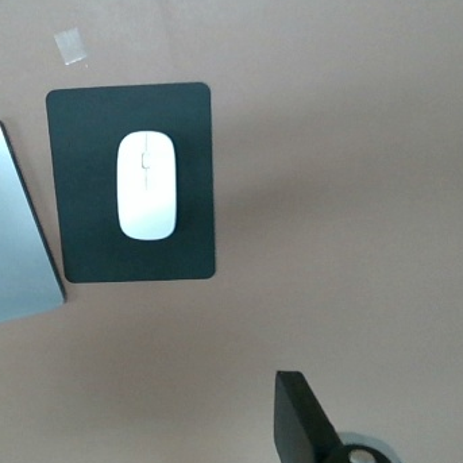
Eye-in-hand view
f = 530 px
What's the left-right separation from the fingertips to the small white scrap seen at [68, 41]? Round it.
3 inches left

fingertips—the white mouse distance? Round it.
14 inches

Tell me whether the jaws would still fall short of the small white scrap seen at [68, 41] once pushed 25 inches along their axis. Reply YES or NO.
NO

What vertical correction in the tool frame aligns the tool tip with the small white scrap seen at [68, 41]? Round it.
7 inches up

